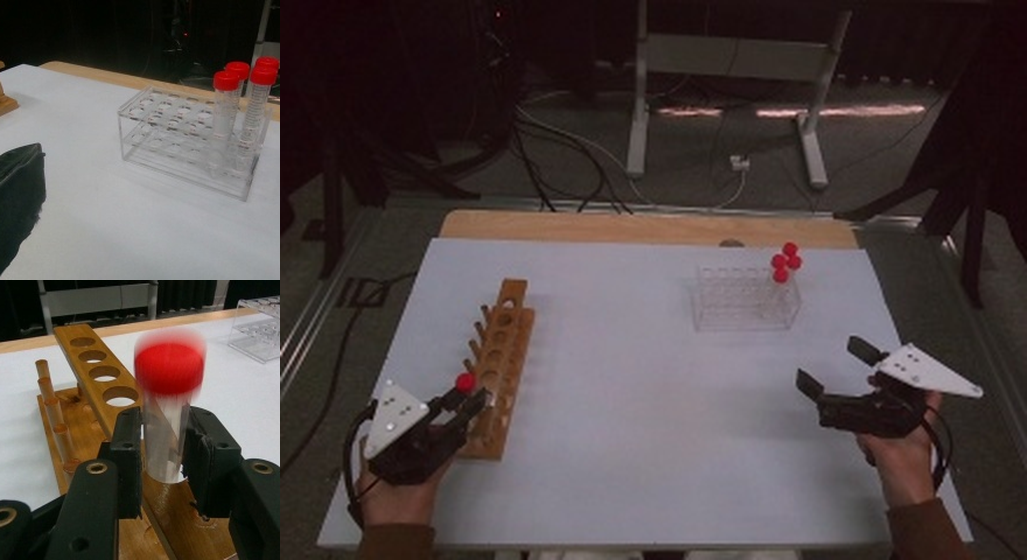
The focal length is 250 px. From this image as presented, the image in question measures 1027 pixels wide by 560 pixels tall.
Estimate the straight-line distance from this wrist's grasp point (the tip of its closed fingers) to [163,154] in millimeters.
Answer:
216

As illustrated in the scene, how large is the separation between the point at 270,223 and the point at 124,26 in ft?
4.930

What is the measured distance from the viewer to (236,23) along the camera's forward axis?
160.9 centimetres

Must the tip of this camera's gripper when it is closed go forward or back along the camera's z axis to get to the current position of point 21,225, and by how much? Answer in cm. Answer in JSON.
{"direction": "back", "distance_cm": 4.0}

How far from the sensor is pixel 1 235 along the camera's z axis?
65 mm

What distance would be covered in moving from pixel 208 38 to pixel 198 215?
1836 millimetres

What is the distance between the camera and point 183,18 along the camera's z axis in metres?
2.014

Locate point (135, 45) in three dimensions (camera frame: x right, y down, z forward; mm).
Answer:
(-25, -584, 1572)

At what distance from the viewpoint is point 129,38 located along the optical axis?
1551 mm

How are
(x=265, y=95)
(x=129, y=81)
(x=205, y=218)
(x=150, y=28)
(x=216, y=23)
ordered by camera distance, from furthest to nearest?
(x=216, y=23) → (x=150, y=28) → (x=129, y=81) → (x=205, y=218) → (x=265, y=95)

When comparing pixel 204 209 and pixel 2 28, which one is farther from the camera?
pixel 2 28

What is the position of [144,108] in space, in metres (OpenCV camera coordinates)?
(0.005, -0.037, 0.296)

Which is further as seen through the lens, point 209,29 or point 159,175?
point 209,29

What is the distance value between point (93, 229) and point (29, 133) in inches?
8.53

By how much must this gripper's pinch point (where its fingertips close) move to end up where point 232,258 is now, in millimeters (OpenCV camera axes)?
(71, 95, 104)

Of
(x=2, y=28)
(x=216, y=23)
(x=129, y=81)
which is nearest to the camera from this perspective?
(x=129, y=81)

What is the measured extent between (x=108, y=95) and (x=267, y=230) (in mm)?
355

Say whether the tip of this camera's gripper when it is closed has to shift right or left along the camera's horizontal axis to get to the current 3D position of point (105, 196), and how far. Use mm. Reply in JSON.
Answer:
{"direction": "left", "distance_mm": 46}

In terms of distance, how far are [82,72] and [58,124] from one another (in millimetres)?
282

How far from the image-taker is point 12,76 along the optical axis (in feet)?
1.981

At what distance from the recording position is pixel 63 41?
159.1cm

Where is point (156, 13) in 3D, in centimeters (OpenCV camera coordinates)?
(9.9, -74.3, 148.0)

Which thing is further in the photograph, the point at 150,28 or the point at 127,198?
the point at 150,28

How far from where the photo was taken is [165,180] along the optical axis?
0.296 m

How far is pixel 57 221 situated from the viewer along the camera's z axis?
257mm

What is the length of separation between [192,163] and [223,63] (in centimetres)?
151.1

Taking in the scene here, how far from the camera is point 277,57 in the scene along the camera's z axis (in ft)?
5.016
